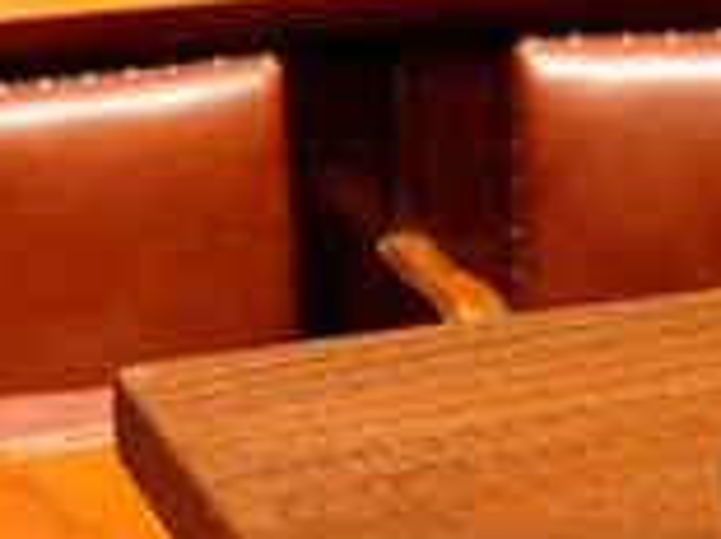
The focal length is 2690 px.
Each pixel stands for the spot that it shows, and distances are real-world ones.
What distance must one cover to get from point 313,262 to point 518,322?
1008 millimetres

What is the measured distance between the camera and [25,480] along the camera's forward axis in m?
1.32

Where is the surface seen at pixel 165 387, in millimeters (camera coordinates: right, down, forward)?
(-63, 38, 871)

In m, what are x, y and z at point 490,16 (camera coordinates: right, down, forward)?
(0.09, -0.17, 1.88)

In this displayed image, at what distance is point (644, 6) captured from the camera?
6.20ft

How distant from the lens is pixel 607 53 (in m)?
1.77

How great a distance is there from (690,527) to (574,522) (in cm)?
3

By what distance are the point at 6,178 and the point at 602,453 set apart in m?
0.92

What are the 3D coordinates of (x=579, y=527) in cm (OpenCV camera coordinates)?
(6, 7, 79)

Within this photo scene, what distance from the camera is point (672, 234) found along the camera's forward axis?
1780 mm

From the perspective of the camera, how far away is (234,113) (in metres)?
1.74

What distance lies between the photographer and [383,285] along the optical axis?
1941 millimetres

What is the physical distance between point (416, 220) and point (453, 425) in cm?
110

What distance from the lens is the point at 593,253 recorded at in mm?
1789

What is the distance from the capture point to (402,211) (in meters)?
1.94

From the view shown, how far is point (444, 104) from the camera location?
1.93 metres
